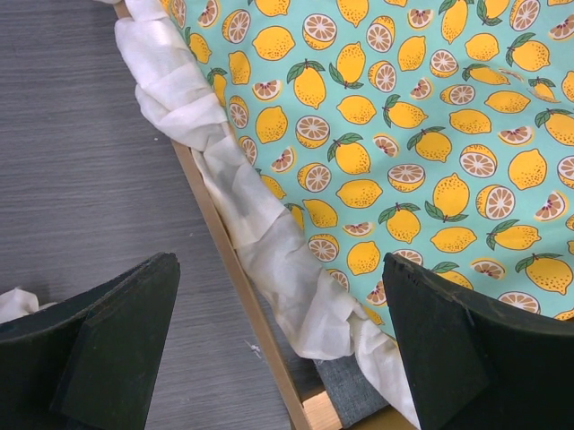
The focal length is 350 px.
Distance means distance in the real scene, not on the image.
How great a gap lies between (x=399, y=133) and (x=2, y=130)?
0.365 m

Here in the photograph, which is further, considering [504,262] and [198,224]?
[198,224]

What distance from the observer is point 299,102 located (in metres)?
0.205

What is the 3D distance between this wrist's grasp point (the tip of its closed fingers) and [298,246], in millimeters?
97

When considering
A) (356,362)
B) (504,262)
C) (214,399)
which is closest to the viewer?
(504,262)

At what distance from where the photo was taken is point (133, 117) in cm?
34.7

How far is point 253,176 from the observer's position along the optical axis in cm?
23.9

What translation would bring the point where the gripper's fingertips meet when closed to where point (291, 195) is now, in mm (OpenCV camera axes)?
(5, -31, 70)

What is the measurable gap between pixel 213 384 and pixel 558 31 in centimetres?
38.7

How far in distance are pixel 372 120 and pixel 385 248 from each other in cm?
7.8

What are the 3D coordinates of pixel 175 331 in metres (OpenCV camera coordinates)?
(-0.106, 0.108, 0.332)

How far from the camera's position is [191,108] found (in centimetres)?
23.1

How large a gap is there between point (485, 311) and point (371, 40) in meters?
0.180

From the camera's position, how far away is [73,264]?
32.9 cm

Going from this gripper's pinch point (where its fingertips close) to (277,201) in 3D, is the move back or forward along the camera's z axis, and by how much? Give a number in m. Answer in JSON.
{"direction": "forward", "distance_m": 0.088}

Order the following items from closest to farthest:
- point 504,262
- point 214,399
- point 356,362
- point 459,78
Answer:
1. point 504,262
2. point 459,78
3. point 356,362
4. point 214,399

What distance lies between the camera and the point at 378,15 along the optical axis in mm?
209

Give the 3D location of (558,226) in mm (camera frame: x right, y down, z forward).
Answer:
(153, 5, 196)

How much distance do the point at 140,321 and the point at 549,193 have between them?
0.715 ft

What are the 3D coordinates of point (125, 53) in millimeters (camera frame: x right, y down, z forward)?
(-109, -110, 234)

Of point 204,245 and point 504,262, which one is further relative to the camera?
point 204,245

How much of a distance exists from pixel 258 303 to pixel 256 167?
3.86 inches

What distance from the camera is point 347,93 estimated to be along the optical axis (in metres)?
0.208

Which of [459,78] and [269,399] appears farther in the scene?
[269,399]

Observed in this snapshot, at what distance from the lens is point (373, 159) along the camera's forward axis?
0.212 m

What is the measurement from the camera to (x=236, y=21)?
20.9 centimetres

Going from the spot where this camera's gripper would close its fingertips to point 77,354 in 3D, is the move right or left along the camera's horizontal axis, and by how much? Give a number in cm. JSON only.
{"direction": "left", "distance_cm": 4.2}
